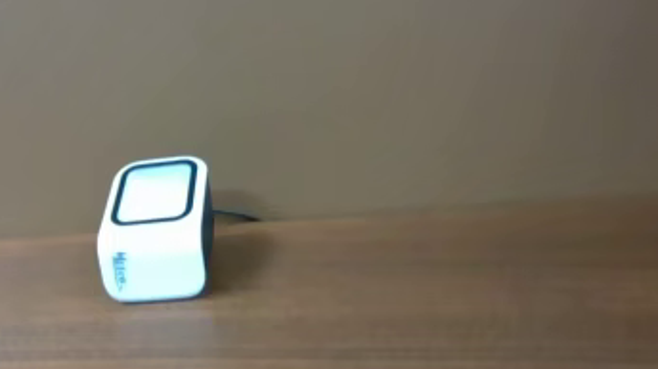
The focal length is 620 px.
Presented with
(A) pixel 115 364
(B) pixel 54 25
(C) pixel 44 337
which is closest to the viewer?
(A) pixel 115 364

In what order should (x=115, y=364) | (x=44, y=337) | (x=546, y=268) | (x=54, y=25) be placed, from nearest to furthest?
(x=115, y=364), (x=44, y=337), (x=546, y=268), (x=54, y=25)

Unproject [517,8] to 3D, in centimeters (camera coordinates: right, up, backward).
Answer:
(15.4, 14.5, -55.9)

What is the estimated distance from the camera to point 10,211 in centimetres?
64.6

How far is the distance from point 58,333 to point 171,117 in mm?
237

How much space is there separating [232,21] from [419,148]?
209 millimetres

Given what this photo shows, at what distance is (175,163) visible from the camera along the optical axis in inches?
22.07

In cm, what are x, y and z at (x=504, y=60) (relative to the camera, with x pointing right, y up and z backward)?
(14.8, 10.6, -57.5)

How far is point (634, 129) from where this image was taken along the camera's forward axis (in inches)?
23.43

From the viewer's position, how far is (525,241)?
1.810 feet

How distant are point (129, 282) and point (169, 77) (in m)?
0.205

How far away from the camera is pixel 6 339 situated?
46.5cm

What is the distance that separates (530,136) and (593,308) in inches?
7.67

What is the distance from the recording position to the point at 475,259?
53.0cm

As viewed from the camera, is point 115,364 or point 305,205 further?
point 305,205

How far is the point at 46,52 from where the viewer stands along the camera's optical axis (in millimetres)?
579

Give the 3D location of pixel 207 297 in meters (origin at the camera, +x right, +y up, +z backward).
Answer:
(-0.101, -0.094, -0.504)

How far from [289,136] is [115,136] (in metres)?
0.176

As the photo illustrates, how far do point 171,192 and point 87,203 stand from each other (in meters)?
0.166

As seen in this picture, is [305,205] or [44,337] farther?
[305,205]

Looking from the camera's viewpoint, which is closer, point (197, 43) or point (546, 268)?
point (546, 268)

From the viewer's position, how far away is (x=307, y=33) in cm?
56.9

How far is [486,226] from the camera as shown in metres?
0.585
